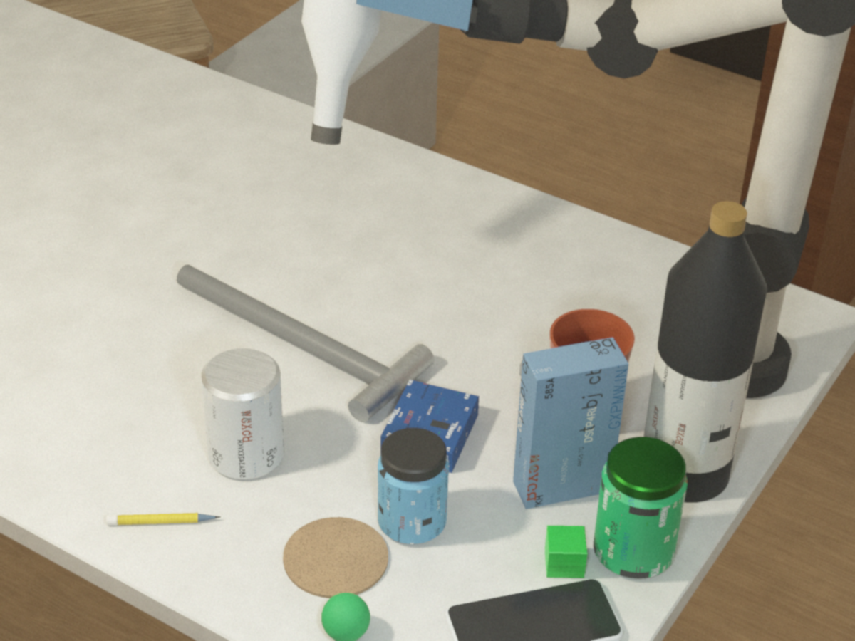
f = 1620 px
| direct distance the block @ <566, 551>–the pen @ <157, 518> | 0.38 meters |
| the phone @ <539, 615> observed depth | 1.43 meters |
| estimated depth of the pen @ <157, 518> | 1.51 meters |
